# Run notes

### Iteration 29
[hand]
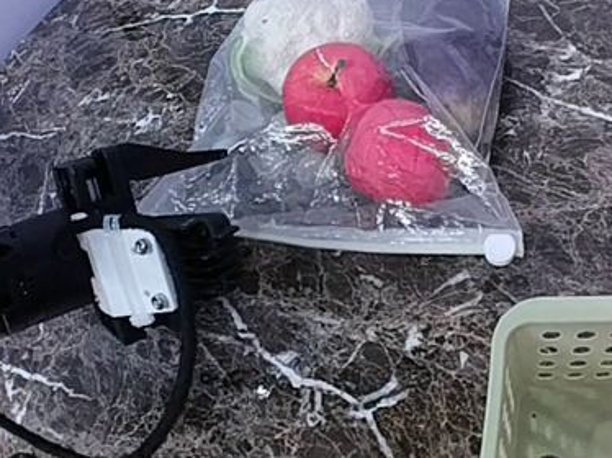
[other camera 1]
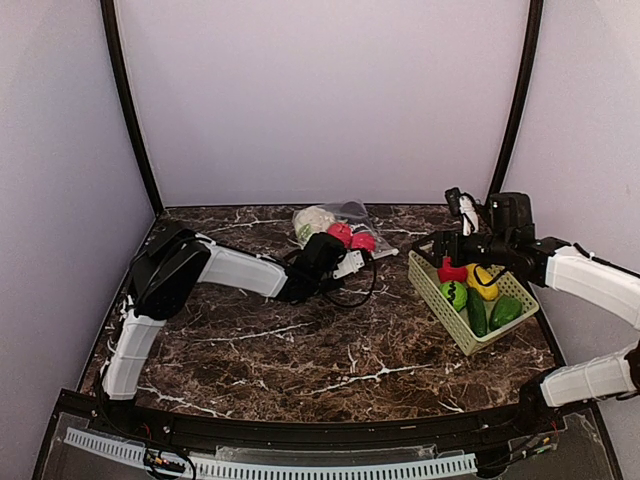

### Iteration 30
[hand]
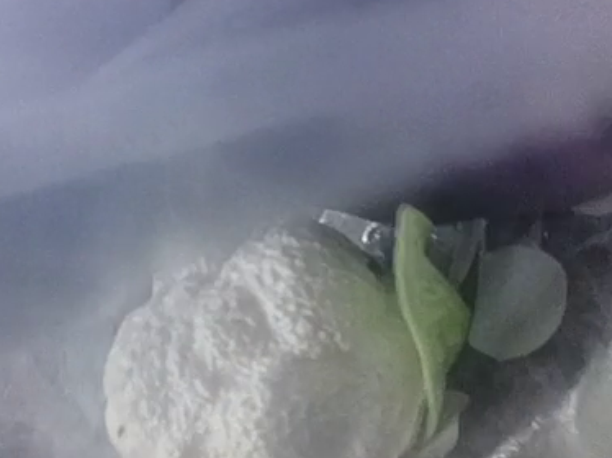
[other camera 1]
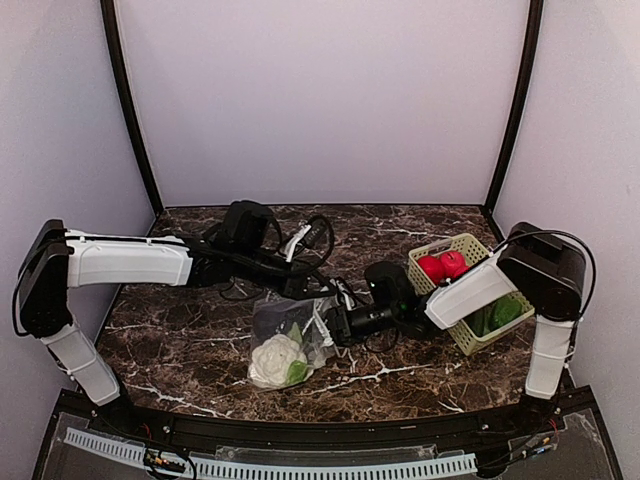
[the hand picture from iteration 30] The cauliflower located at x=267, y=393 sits 12 centimeters from the camera.
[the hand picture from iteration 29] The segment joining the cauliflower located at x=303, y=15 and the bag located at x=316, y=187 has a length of 13 centimeters.
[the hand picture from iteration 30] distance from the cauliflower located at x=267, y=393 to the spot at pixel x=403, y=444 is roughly 4 centimeters
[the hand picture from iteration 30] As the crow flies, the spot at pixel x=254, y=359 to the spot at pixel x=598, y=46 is 11 centimeters.
